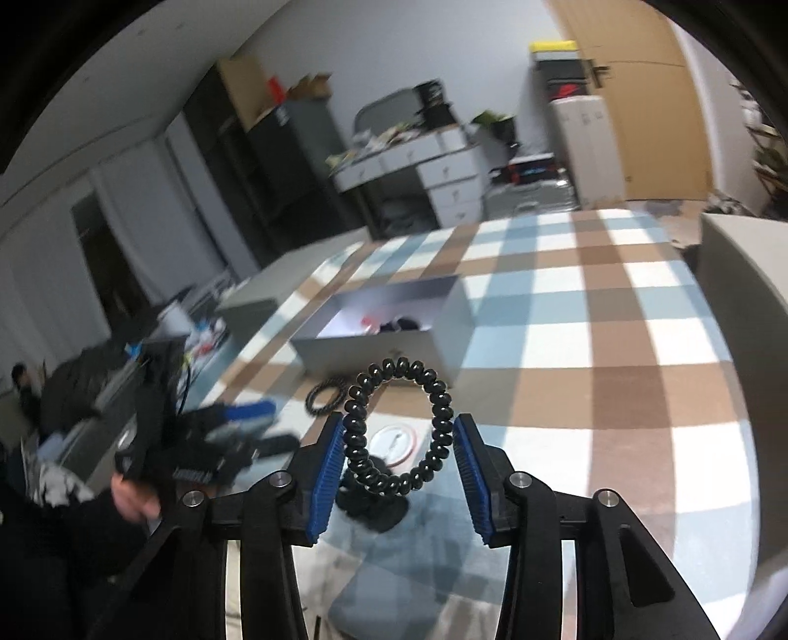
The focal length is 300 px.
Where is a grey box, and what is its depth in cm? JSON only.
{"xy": [329, 343], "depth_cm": 29.7}
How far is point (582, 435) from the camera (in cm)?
17.6
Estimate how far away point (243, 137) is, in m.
1.890
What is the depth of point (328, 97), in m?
1.817
